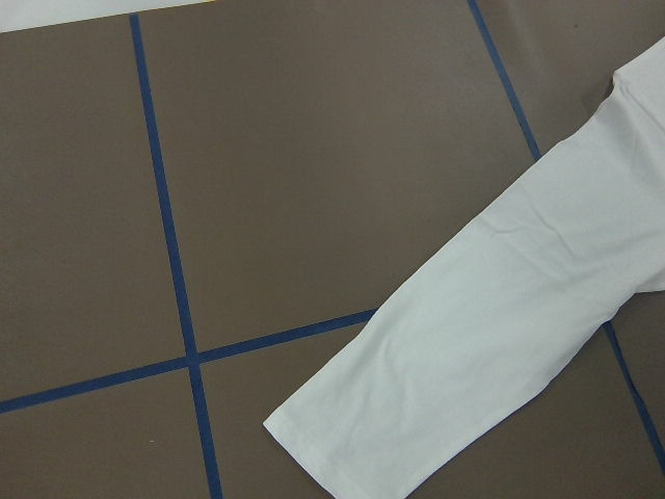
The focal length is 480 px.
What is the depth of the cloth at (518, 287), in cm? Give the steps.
Physical span ≈ 15.9 cm
Endpoints: (461, 230), (578, 348)
Span in the image = √((578 − 461)² + (348 − 230)²) = 166 px
Depth = focal length × physical span ÷ span in the image = 480 × 15.9 ÷ 166 = 46.0 cm
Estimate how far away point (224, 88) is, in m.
0.529
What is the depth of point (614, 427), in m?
0.453
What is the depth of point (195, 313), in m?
0.455
